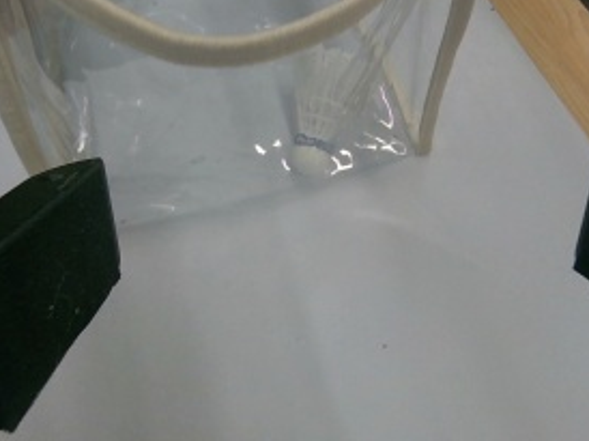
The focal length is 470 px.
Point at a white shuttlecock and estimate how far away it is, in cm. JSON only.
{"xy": [327, 80], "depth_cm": 36.1}
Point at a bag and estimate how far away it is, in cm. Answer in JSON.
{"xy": [218, 54], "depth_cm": 12.5}
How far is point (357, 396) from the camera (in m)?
0.265
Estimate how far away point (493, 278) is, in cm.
29.8
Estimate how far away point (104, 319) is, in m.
0.278
